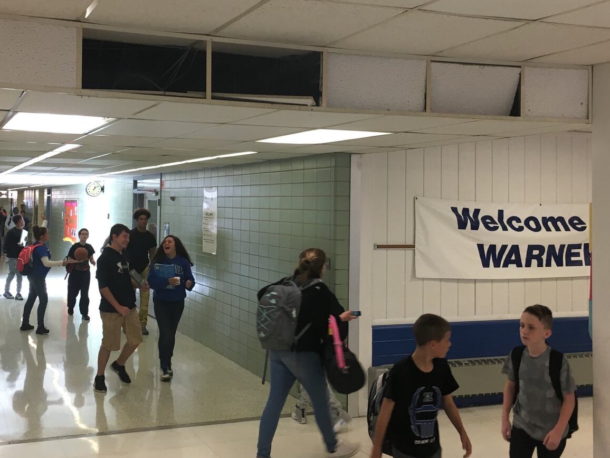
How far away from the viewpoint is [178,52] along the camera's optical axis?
3.25 m

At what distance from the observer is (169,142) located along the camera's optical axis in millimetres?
5587

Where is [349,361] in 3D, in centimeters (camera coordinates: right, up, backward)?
(30, -89, -455)

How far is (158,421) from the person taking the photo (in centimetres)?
584

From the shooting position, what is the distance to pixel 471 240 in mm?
6720

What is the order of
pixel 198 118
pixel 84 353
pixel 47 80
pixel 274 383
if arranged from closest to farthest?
pixel 47 80 → pixel 198 118 → pixel 274 383 → pixel 84 353

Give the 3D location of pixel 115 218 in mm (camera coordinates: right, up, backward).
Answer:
(-4086, 215, -14390)

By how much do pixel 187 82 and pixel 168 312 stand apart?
14.4ft

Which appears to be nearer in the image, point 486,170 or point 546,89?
point 546,89

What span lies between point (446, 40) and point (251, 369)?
5219mm

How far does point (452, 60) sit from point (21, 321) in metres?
8.86

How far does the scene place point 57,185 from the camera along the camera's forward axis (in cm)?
2054

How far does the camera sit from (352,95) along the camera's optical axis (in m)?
3.56

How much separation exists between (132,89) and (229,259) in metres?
5.49

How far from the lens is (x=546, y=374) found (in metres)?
3.59

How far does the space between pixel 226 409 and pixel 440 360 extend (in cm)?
346

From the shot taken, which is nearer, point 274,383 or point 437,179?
point 274,383

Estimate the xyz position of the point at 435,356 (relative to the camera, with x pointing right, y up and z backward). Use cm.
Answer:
(62, -61, -322)

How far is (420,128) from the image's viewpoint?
14.3 feet

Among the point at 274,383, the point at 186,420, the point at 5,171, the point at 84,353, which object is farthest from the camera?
the point at 5,171

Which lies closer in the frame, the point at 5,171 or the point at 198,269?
the point at 198,269

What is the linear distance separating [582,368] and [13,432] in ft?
17.9

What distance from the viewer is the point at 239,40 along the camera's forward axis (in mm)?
3204
